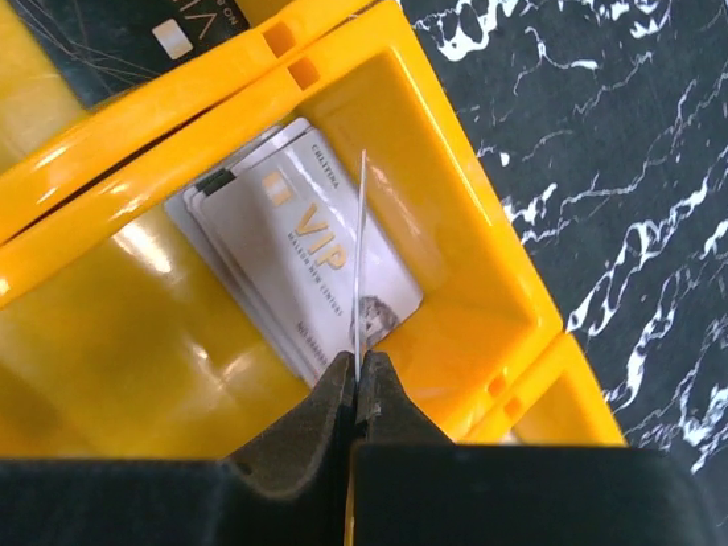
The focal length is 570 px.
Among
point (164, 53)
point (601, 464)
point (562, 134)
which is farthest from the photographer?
point (562, 134)

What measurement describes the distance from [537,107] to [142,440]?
22.9cm

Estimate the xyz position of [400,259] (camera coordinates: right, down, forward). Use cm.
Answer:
(1.6, -0.5, 23.7)

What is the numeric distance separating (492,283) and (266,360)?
93mm

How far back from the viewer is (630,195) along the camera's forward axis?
0.315m

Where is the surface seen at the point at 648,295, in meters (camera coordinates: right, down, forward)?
(0.168, 0.013, 0.330)

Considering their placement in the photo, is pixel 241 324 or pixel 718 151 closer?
pixel 241 324

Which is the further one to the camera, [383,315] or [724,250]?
[724,250]

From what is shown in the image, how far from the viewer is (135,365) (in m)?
0.204

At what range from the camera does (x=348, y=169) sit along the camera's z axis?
0.222 m

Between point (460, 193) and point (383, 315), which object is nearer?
point (460, 193)

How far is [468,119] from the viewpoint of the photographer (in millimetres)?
263

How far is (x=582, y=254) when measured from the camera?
0.303m

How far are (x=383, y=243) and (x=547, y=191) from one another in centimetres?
10.5

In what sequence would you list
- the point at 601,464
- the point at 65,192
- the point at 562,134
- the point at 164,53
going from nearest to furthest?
the point at 601,464, the point at 65,192, the point at 164,53, the point at 562,134

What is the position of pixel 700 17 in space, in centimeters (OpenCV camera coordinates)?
(19.7, -14.9, 32.9)

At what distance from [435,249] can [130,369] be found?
11.6 cm

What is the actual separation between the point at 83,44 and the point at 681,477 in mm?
206

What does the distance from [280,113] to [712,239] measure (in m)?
0.321

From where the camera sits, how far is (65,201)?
4.97 inches

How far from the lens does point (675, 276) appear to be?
340 mm

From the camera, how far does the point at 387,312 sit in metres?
0.238

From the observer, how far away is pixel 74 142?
4.90 inches
